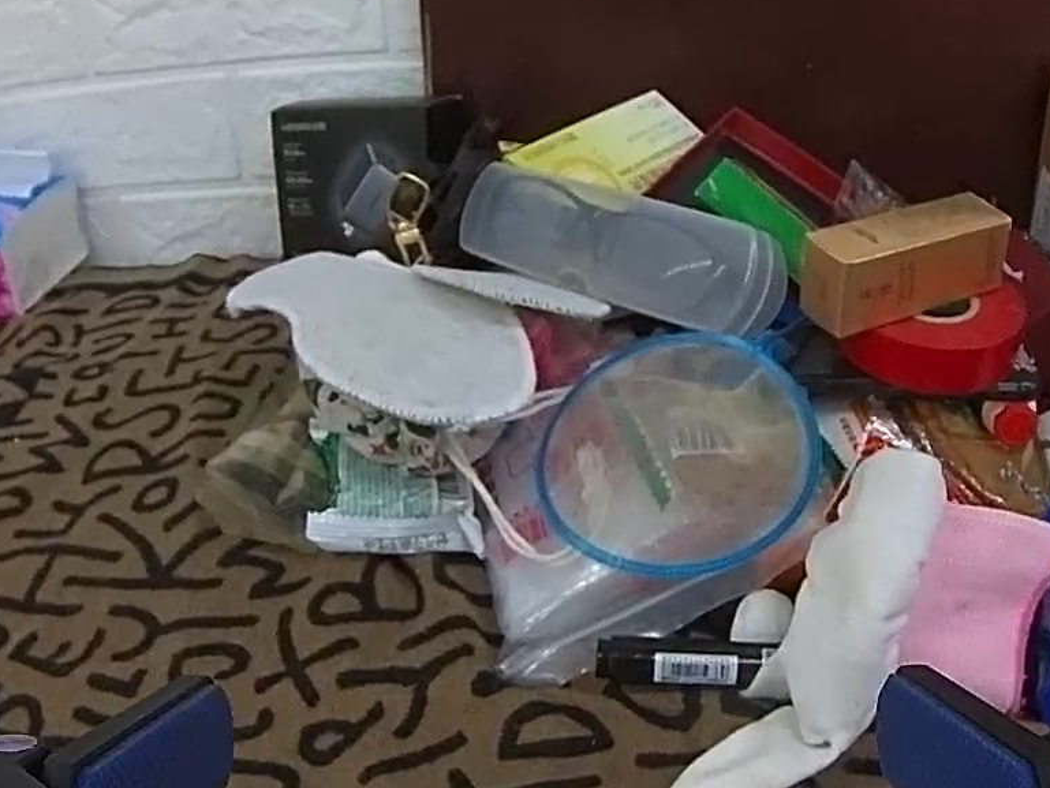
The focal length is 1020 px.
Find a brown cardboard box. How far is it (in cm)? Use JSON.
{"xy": [877, 271], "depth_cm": 33.4}
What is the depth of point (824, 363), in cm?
37.5
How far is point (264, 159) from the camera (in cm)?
59.2
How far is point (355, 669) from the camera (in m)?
0.325
